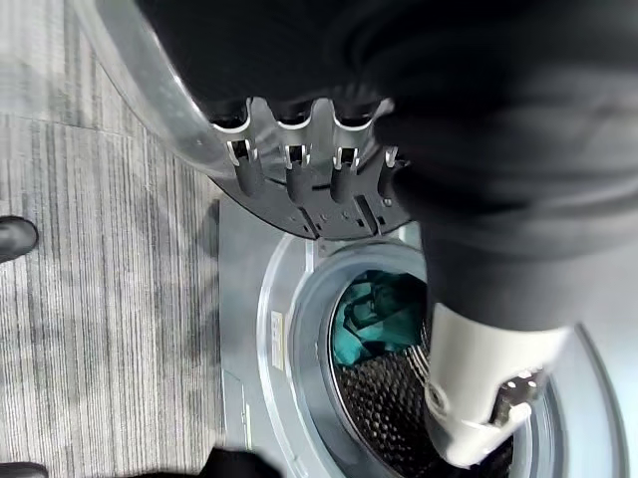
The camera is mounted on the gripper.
How far is the surface at (202, 53) from me, looking through this camera, in centimeters? 7.1
distance from camera to the surface at (110, 303), in centimeters? 52.9
How far from the camera would you say the surface at (28, 377) is, in centimeters? 46.2
Which is closer to where the photo was taken from, the surface at (605, 73) or the surface at (115, 448)? surface at (605, 73)
Find the distance between the surface at (121, 220) and the camera. Answer in centimeters. 53.3
What's the length of the vector from the surface at (69, 218) to the surface at (110, 303), in centimeters? 14.9
Estimate how far from the lens the surface at (69, 218) is. Answer in centimeters. 48.6
